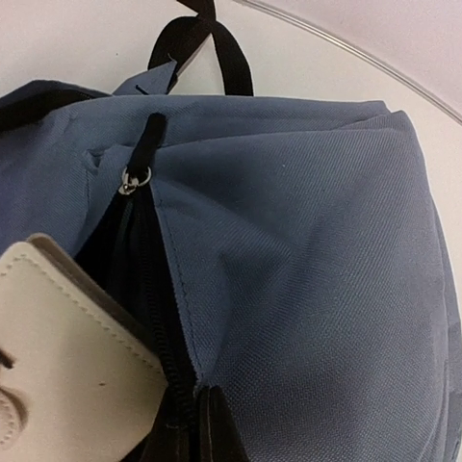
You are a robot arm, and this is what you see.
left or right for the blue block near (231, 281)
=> There isn't a blue block in this view.
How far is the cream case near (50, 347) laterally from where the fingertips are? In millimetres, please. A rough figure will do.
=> For the cream case near (50, 347): 47 mm left.
